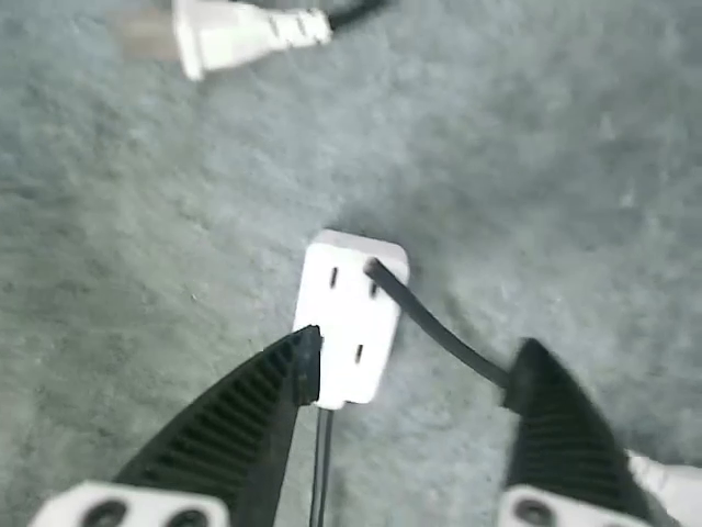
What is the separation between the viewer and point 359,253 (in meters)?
0.141

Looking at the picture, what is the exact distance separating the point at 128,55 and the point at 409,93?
81 mm

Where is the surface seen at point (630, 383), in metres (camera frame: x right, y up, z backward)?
(0.092, -0.041, -0.171)

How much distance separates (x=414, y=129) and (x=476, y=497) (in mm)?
139

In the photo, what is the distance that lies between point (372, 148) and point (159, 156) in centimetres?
6.4

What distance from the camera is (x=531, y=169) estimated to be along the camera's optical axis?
0.149m

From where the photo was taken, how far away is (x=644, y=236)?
15.4 cm

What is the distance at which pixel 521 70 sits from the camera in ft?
0.458

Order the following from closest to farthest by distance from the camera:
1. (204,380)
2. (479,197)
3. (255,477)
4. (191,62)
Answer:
(255,477) < (191,62) < (479,197) < (204,380)

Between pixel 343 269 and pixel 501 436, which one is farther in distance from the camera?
pixel 501 436

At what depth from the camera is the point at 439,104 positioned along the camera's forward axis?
14.3 cm

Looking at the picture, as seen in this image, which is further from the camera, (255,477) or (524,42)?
(524,42)

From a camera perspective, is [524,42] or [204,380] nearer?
[524,42]

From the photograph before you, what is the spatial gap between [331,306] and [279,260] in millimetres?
28

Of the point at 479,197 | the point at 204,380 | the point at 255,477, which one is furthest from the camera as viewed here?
the point at 204,380

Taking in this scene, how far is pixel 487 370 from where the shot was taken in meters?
0.168

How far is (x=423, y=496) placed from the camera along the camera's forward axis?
190 millimetres

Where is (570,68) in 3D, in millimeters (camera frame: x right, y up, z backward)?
(59, 55, -139)

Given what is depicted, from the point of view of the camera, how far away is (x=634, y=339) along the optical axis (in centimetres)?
16.6

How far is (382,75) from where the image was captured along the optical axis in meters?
0.141

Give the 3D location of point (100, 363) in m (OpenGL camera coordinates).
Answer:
(-0.092, -0.035, -0.175)

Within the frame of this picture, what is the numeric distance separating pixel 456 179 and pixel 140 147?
0.096 meters

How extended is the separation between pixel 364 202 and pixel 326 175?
0.047 ft
